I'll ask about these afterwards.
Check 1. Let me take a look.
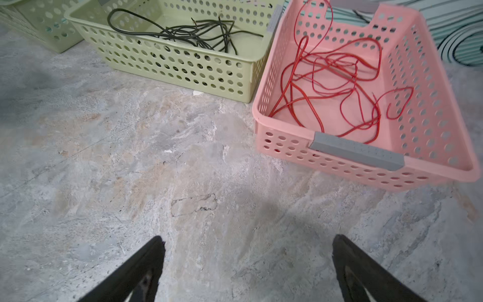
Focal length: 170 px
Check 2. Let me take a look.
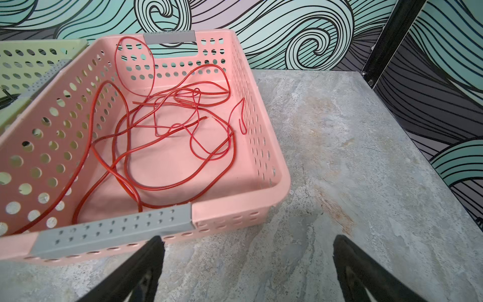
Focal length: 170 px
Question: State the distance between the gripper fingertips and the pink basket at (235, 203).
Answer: 2.5 cm.

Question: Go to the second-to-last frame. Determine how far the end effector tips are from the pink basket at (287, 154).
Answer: 15.0 cm.

